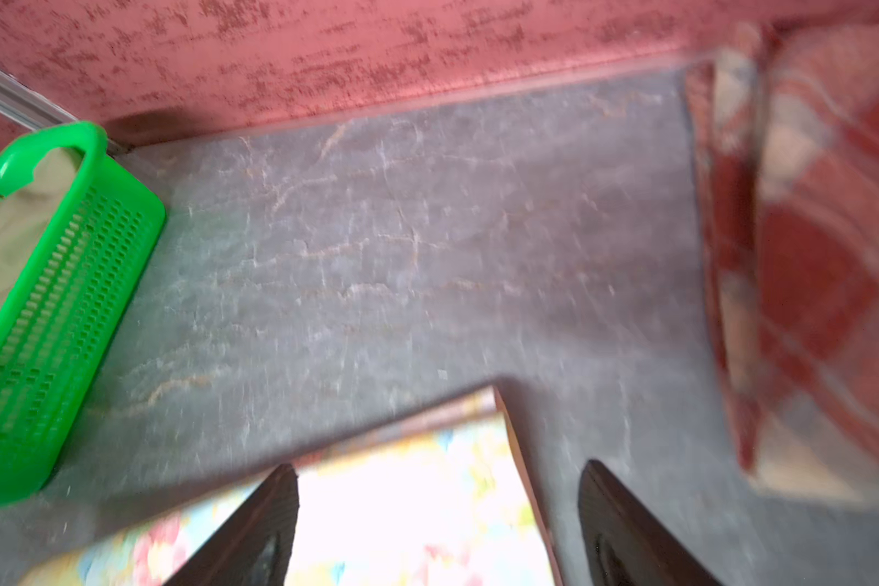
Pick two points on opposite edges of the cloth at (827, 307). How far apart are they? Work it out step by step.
Actual size ≈ 18.9 cm
Edges: (827, 26), (827, 500)
Size in the image = 500 - 26 = 474 px
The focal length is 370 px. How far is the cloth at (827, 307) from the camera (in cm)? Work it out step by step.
Depth = focal length · actual size / size in the image = 370 · 18.9 / 474 = 14.8 cm
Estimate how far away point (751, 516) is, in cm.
16.3
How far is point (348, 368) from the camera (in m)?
0.270
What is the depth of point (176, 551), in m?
0.237
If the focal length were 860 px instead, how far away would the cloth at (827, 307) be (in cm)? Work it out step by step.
Depth = focal length · actual size / size in the image = 860 · 18.9 / 474 = 34.3 cm
